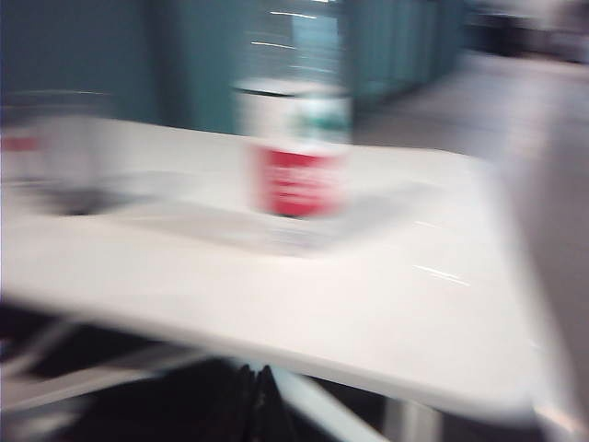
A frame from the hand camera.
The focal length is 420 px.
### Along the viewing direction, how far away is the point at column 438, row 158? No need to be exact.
Close to 58 centimeters.

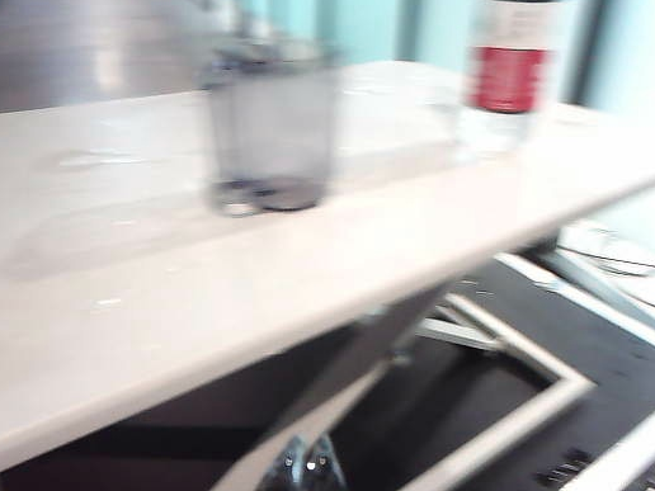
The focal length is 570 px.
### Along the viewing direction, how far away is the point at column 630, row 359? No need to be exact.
Close to 77 centimeters.

